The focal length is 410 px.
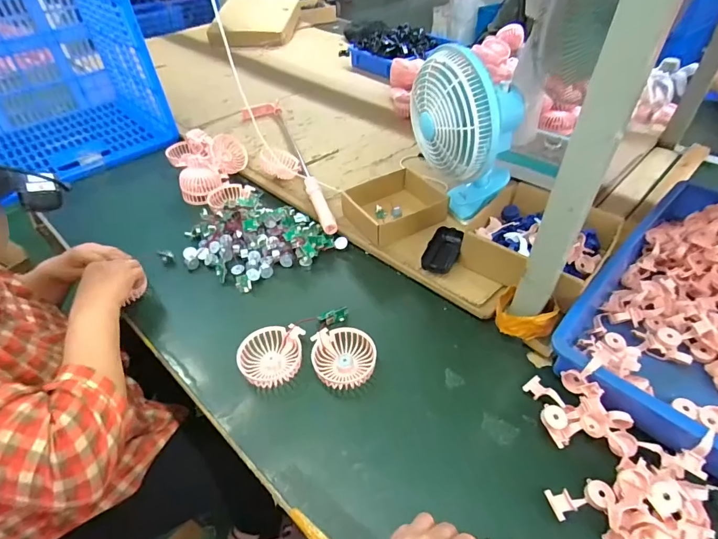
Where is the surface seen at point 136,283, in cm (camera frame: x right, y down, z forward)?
(-36.1, 2.2, 65.7)

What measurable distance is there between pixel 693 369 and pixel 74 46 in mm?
1571

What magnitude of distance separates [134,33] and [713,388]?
4.125 feet

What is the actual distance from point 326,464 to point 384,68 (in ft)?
3.799

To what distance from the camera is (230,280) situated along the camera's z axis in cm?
71.8

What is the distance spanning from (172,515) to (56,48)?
1270 mm

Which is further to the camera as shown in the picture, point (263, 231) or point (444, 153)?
point (263, 231)

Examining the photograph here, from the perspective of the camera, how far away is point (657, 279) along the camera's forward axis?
2.121 ft

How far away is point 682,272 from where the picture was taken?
0.617 m

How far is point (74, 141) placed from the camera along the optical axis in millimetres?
1080

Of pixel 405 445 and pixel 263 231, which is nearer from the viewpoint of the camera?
pixel 405 445

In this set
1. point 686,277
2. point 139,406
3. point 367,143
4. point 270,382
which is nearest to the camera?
point 270,382

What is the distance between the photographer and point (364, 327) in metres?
0.713

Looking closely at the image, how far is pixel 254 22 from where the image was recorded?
1.521 m

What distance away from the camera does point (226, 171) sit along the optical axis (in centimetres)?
91.6

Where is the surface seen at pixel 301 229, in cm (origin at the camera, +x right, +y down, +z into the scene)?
(-10.9, -7.6, 77.1)

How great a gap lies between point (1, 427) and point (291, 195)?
609 millimetres

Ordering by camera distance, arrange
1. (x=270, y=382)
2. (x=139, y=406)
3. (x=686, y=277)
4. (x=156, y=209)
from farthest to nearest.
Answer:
1. (x=156, y=209)
2. (x=139, y=406)
3. (x=686, y=277)
4. (x=270, y=382)

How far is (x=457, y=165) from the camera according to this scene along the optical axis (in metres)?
0.641

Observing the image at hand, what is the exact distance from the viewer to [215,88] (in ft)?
4.290

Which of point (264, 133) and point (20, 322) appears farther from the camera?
point (264, 133)

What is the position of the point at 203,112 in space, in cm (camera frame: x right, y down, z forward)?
(-44.4, -44.7, 115.6)

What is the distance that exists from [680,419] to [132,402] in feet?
2.703
